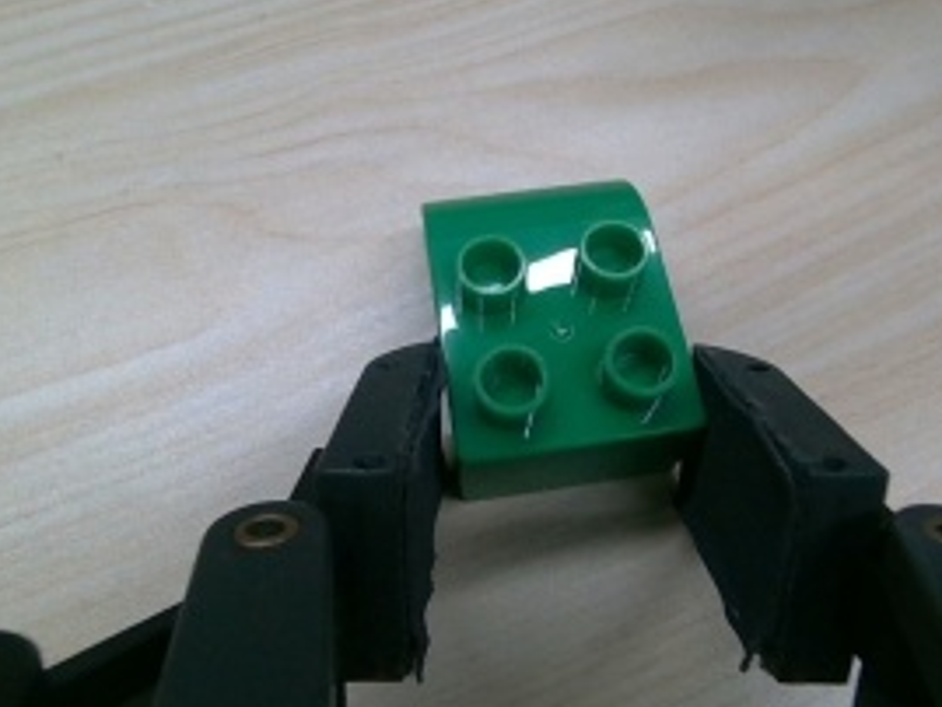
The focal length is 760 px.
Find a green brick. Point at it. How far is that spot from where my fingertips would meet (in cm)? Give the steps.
Where the fingertips would meet: at (565, 421), depth ≈ 11.4 cm
Green brick: at (576, 404), depth ≈ 8.7 cm
Ahead = object depth - fingertip depth = 8.7 - 11.4 = -2.7 cm
Right of the fingertips ≈ -0.1 cm
Down from the fingertips ≈ -0.4 cm
Straight-line distance = sqrt(ahead^2 + right^2 + down^2) = sqrt((-2.7)^2 + (-0.1)^2 + (-0.4)^2) = 2.7 cm
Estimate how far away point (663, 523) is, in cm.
10.8
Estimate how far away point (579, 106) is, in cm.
14.0
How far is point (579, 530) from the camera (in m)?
0.108
